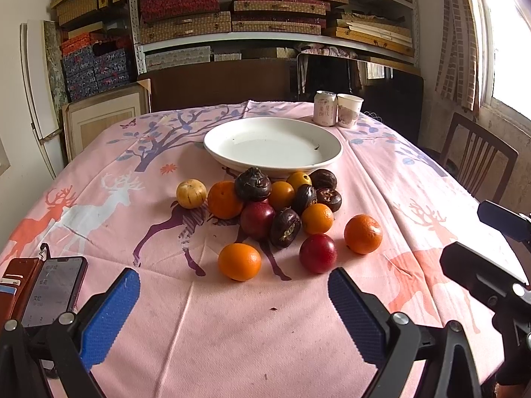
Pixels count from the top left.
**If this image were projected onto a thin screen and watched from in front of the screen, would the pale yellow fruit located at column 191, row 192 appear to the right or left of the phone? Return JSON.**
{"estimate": "right"}

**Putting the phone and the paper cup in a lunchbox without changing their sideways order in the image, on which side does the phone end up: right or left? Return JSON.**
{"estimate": "left"}

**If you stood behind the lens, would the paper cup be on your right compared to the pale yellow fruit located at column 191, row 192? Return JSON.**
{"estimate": "yes"}

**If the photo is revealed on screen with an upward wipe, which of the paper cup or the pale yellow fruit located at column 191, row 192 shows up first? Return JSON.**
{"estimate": "the pale yellow fruit"}

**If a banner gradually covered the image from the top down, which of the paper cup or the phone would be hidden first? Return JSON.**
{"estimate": "the paper cup"}

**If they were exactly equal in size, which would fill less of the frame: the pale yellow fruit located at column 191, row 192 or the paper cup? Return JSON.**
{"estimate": "the paper cup"}

